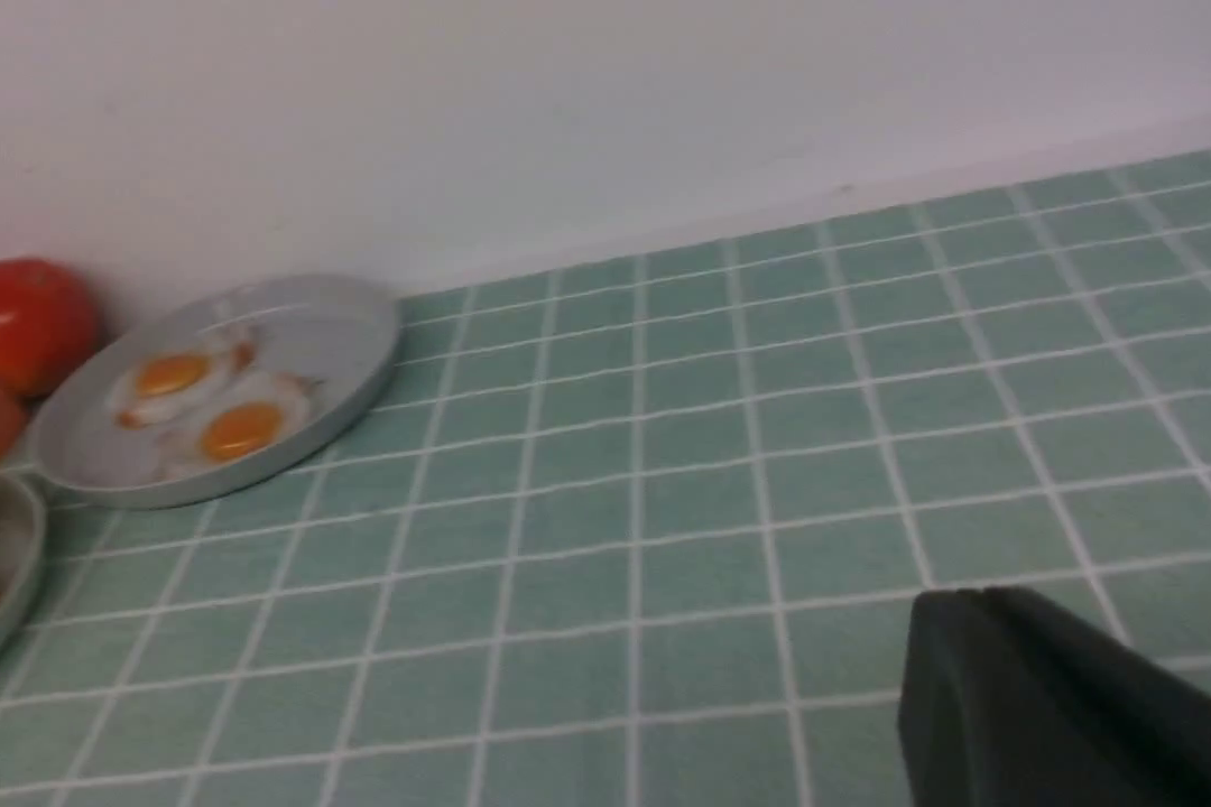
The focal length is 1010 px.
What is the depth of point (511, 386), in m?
0.480
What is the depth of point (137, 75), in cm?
51.9
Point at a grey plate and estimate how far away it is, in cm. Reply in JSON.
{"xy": [321, 317], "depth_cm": 56.9}
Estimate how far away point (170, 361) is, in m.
0.552
